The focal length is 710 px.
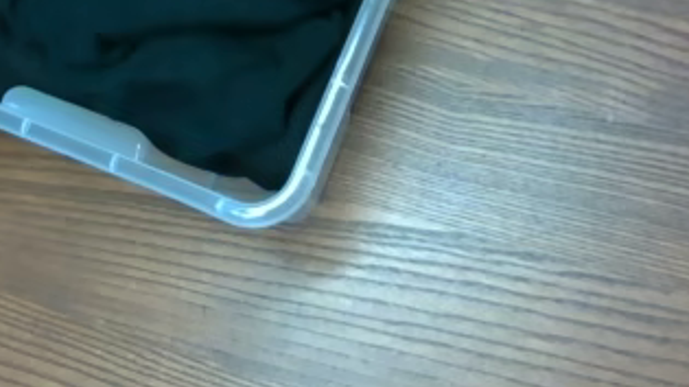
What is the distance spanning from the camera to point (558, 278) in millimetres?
421

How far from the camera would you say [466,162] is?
44.0 centimetres

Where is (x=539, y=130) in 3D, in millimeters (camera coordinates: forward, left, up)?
(440, -115, 37)

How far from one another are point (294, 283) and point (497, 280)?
0.12 m

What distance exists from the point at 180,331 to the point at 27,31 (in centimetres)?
19.8

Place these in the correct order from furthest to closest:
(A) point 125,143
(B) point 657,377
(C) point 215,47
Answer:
(B) point 657,377 > (A) point 125,143 > (C) point 215,47

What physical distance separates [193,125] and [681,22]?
0.30 m

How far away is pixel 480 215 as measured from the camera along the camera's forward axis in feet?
1.42

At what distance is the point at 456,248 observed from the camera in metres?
0.43

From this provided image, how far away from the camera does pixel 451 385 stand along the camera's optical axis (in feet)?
1.36

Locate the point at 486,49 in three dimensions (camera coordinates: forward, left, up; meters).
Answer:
(0.453, -0.086, 0.089)

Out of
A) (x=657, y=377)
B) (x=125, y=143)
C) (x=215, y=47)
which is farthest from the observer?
(x=657, y=377)

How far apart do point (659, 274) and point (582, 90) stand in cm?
11.5

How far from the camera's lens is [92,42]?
0.33m

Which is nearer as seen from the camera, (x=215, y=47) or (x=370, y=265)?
(x=215, y=47)

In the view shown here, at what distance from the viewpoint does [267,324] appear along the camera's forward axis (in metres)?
0.43

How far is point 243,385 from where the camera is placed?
0.42m

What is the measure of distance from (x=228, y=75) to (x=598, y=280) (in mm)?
241

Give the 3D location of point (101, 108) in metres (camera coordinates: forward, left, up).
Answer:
(0.354, 0.125, 0.044)

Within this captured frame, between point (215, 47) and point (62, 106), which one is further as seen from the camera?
point (62, 106)

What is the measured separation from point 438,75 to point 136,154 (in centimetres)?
19.8

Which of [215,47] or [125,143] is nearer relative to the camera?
[215,47]

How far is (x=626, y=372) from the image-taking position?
0.41m
